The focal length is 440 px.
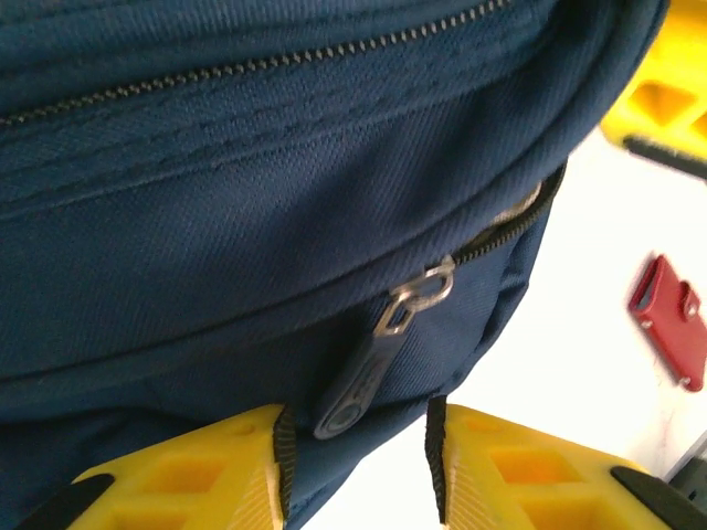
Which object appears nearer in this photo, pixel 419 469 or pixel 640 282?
pixel 419 469

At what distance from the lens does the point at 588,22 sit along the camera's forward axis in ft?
0.250

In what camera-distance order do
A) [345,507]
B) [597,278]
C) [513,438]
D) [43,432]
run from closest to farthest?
[513,438] → [43,432] → [345,507] → [597,278]

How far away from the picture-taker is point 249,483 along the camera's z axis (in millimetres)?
61

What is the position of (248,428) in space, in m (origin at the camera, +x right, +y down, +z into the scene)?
(-0.019, 0.030, 0.079)

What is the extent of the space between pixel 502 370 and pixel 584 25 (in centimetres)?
24.9

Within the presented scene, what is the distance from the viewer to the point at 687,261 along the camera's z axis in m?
0.436

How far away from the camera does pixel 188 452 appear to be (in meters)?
0.071

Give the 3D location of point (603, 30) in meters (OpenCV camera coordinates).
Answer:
(0.044, -0.041, 0.075)

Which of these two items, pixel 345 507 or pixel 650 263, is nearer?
pixel 345 507

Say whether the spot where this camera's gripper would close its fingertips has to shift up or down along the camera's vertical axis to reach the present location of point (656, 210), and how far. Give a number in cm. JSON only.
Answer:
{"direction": "up", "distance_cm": 8.7}

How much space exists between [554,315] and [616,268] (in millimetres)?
97

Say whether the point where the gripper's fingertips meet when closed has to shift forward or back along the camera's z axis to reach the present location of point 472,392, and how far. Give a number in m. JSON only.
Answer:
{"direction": "forward", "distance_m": 0.181}

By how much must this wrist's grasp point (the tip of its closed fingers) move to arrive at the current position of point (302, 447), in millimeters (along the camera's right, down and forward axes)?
(-16, 16, 27)

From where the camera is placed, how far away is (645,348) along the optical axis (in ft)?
1.244

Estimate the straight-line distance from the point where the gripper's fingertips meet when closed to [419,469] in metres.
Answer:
0.180

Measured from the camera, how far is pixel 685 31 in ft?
0.245

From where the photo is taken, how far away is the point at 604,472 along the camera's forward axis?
62 mm

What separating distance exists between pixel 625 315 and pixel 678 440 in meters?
0.133

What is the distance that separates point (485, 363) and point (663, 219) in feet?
0.913

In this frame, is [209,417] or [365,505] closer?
[209,417]

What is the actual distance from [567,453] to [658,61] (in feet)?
0.228

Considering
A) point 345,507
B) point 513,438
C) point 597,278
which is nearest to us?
point 513,438

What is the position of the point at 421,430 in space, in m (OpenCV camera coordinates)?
(0.039, 0.097, 0.252)

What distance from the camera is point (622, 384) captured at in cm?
35.7

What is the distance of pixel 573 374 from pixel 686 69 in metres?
0.298

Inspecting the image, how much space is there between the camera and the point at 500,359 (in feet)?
0.952
